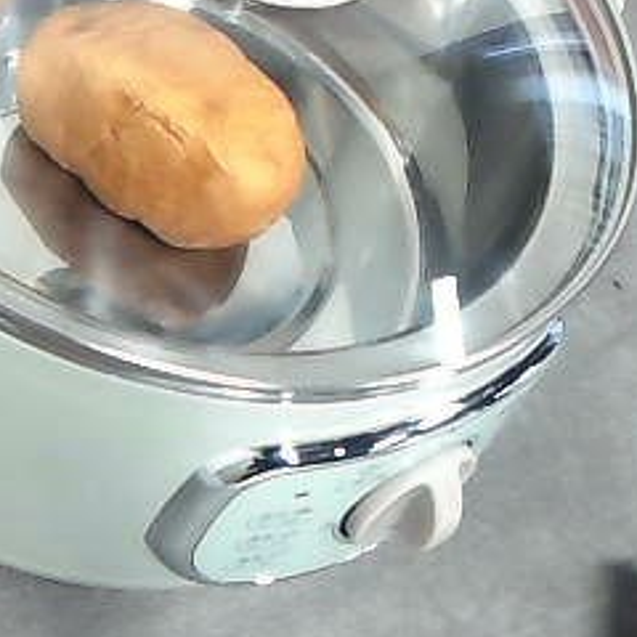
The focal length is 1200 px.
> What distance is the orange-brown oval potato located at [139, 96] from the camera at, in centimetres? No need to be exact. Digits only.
34
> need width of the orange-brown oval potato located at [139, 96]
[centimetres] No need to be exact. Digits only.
6
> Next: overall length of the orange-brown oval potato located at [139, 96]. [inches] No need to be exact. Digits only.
4
